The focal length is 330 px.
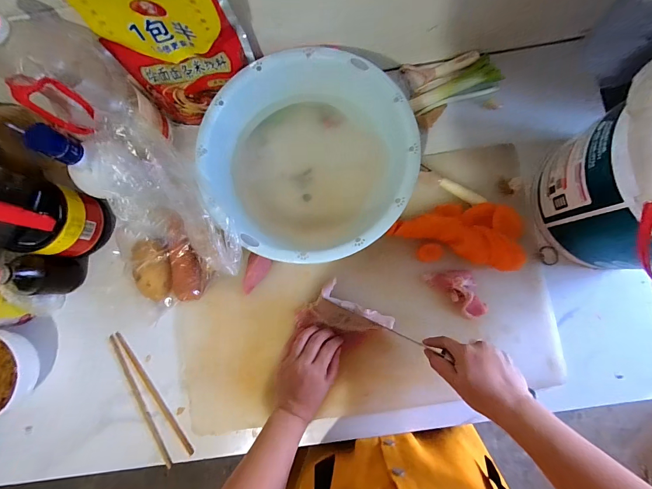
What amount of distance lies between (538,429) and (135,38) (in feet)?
2.212

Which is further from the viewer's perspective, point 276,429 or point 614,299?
point 614,299

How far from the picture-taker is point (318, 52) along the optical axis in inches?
19.28

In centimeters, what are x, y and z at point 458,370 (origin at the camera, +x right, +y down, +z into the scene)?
(16.7, 15.9, 41.3)

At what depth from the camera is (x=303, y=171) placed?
1.866ft

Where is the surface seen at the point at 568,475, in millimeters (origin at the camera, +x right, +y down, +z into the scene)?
(237, 225, 319)

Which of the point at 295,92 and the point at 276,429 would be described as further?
the point at 295,92

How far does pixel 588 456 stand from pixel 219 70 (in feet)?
2.145

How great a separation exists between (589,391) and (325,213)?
503 millimetres

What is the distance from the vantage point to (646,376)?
0.513 metres

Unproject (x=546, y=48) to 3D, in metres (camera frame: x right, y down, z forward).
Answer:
(0.432, -0.385, 0.642)

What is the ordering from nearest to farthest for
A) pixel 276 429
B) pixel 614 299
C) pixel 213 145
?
pixel 276 429 < pixel 213 145 < pixel 614 299

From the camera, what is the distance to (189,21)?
405 millimetres

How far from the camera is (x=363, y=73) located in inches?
19.40

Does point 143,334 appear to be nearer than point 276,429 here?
No

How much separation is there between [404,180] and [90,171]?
0.426 m

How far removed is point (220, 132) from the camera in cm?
49.1

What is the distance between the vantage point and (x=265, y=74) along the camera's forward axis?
0.499 meters

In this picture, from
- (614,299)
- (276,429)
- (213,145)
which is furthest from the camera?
(614,299)

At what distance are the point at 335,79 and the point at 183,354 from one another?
510mm

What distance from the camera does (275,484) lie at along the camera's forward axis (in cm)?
38.8

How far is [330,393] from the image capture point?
52.1cm

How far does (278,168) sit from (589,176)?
45.0 cm
